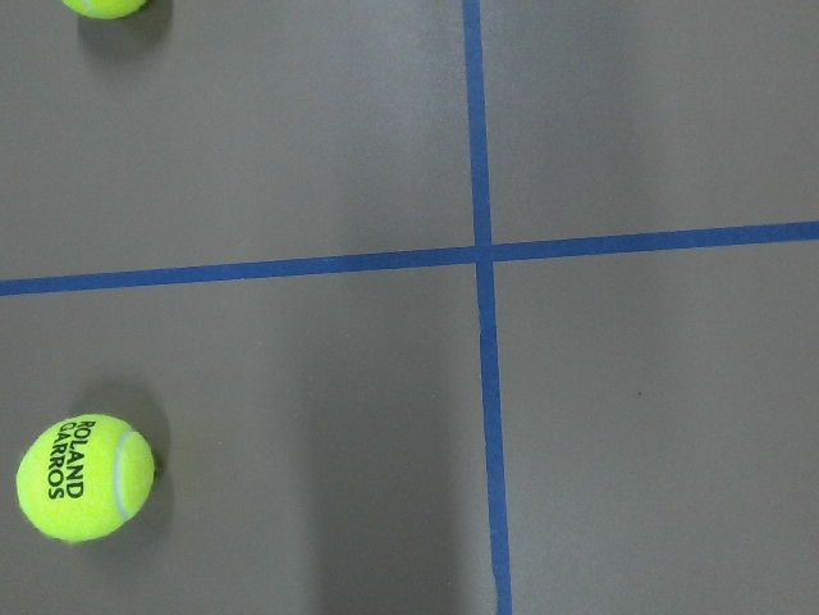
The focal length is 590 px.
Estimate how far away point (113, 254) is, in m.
0.381
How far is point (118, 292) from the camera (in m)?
0.380
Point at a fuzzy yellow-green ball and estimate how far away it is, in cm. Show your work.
Position in the image: (86, 473)
Opposite edges: (41, 434), (126, 519)
Size in the image = √((126 - 41)² + (519 - 434)²) = 120 px
Physical size ≈ 6.6 cm
Distance from the camera = focal length · physical size / size in the image = 590 · 6.6 / 120 = 32.5 cm
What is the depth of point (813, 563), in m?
0.316
